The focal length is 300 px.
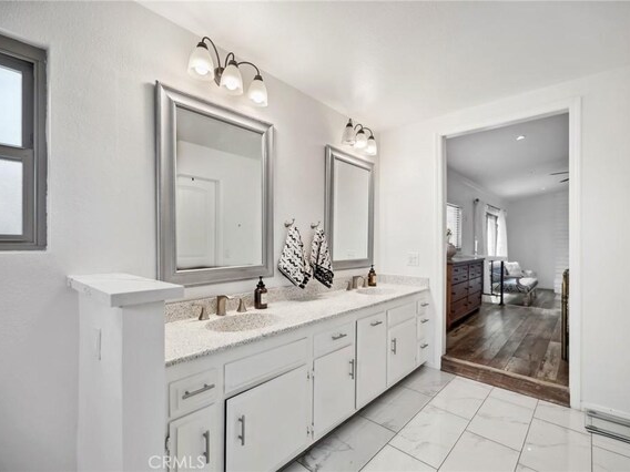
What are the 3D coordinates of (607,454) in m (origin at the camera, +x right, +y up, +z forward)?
(1.68, -1.26, 1.74)

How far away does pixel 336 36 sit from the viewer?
1.75 m

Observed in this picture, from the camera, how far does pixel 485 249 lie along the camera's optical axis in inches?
266

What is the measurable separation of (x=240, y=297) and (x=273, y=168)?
0.91 metres

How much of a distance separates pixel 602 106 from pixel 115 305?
3.09 m

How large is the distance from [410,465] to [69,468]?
1.62m

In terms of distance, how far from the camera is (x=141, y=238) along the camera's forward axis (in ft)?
4.90

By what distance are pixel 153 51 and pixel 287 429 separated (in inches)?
81.0

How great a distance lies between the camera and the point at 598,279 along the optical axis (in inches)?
83.7

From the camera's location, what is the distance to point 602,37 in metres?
1.75

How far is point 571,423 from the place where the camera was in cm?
203

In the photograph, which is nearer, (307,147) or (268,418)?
(268,418)

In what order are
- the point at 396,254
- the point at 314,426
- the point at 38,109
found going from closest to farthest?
the point at 38,109 → the point at 314,426 → the point at 396,254

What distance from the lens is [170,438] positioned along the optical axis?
108 cm

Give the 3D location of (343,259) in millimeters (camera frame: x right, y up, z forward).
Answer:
(261, -220, 2778)

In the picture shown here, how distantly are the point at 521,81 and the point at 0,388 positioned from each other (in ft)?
11.1

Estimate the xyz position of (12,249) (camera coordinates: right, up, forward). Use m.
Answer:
(-1.16, -0.05, 1.15)

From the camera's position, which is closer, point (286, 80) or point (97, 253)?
point (97, 253)

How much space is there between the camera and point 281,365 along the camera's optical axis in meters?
1.50

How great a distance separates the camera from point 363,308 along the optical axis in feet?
6.73

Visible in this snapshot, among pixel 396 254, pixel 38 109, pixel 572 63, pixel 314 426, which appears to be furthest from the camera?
pixel 396 254

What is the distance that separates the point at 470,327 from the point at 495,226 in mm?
4494

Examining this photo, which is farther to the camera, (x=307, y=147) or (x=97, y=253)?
(x=307, y=147)
